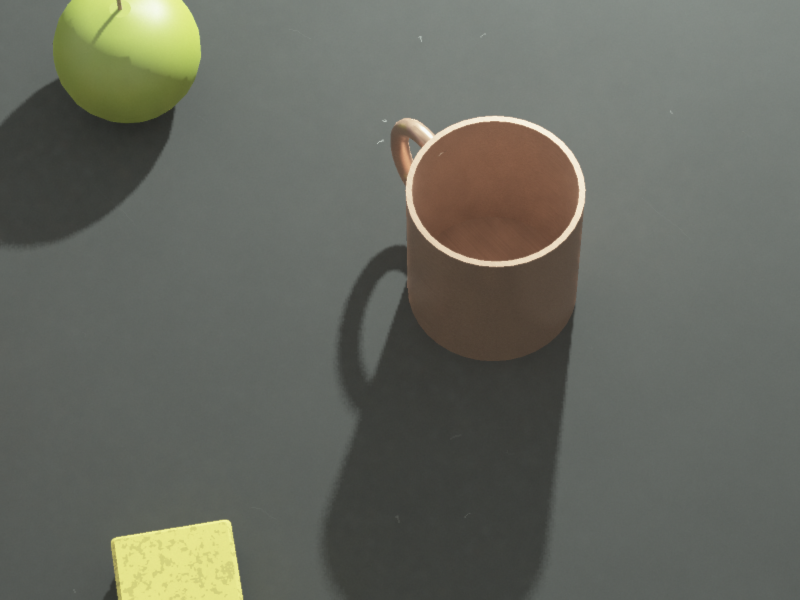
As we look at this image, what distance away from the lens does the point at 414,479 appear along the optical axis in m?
1.372

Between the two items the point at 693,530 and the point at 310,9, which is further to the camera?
the point at 310,9

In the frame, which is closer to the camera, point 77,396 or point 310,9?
point 77,396

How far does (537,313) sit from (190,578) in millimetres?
227

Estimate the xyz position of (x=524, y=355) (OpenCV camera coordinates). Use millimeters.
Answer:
(66, 29, 1408)

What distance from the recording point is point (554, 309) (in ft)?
4.547

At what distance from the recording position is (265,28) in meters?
1.520

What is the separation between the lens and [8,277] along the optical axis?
1438 millimetres

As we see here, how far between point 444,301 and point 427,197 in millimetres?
62

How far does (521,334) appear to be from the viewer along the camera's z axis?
54.63 inches

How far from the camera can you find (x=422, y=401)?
4.579 ft

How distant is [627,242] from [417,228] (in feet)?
0.513

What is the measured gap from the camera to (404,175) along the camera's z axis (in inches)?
56.22

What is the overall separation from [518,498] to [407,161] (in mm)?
193

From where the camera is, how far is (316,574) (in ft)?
4.415

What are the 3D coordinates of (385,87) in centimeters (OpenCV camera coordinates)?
(-0.8, -11.9, 149.8)
